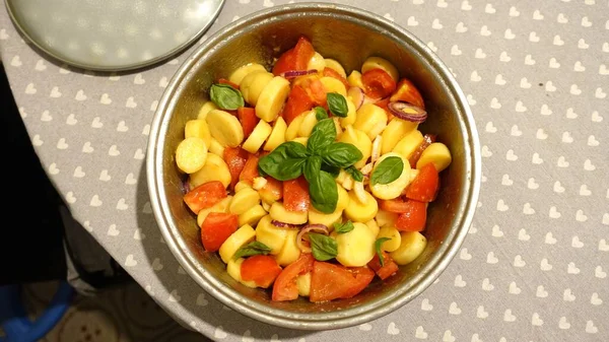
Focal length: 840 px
> does the yellow potato piece at (393,185) sit further than 1000 millimeters away from the lens
No
> I need to know which is nearer the camera, the point at (132,108) or the basil leaf at (324,193). Use a full sentence.
Depth-wise, of the point at (132,108) and the basil leaf at (324,193), the nearer is the basil leaf at (324,193).
> Can you tell how far the red tomato piece at (337,281) is from the camera? Use a full sentence.
Seen from the camera, the red tomato piece at (337,281) lies at a depth of 582 millimeters.
> Give the 3D distance separating the yellow potato piece at (393,185) and the sliced red onion at (407,112). Use a full sentence.
A straight line from the yellow potato piece at (393,185) to the sliced red onion at (407,112) would be 60 millimeters long.
